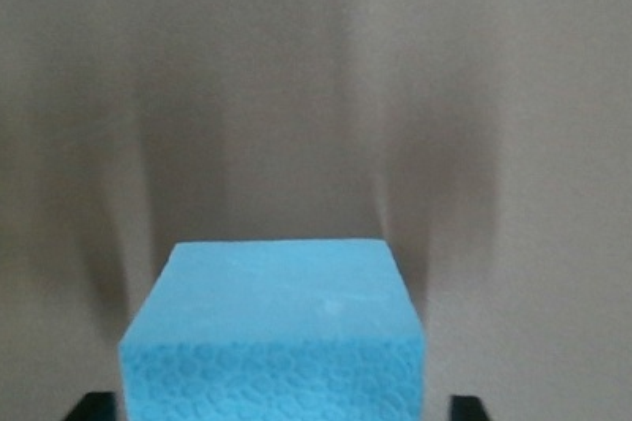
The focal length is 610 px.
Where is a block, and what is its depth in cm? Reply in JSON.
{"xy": [272, 355], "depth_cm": 11.4}
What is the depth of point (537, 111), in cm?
16.8
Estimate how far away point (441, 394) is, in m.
0.188
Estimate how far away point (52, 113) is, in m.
0.162
